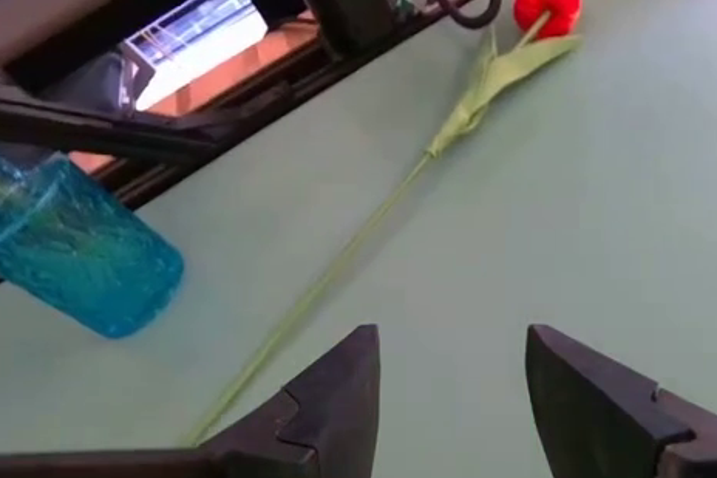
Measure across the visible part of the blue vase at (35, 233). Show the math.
True span ≈ 6.2 cm
Endpoints: (7, 280), (76, 165)
Span in the image = √((76 - 7)² + (280 - 165)²) = 134 px
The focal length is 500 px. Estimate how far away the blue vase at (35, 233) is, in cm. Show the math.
Distance from the camera = focal length · true span / span in the image = 500 · 6.2 / 134 = 23.1 cm
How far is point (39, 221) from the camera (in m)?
0.223
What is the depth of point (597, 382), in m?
0.078
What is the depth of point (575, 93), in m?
0.249
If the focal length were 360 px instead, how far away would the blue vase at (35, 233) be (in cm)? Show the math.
Distance from the camera = focal length · true span / span in the image = 360 · 6.2 / 134 = 16.7 cm
